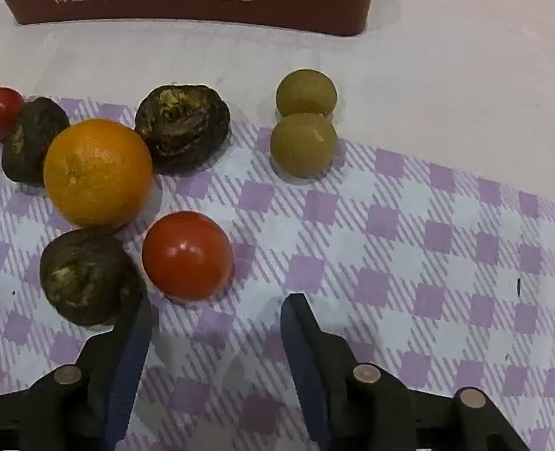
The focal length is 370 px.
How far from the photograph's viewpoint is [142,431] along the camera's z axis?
0.11 m

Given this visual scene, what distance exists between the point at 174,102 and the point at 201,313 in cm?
7.7

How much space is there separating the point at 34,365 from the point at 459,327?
0.17 metres

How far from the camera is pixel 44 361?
0.390 ft

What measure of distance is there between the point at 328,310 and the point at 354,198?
0.04 m

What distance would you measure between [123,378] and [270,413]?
0.06 meters

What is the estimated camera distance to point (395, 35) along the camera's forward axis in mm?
182

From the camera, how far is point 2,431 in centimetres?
5.5

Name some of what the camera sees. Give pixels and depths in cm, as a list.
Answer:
- dark wrinkled fruit (87, 277): 11.0 cm
- red tomato (187, 255): 11.1 cm

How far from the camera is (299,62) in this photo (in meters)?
0.17

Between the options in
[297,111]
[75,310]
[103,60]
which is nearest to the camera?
[75,310]

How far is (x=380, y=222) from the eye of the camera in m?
0.14

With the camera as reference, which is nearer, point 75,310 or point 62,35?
point 75,310

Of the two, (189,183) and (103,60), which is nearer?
(189,183)

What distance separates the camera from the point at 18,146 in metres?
0.13

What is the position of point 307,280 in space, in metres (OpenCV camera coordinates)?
(0.011, 0.020, 0.135)

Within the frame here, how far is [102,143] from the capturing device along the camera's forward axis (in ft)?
0.37

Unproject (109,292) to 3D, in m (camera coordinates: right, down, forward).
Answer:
(-0.055, 0.023, 0.114)
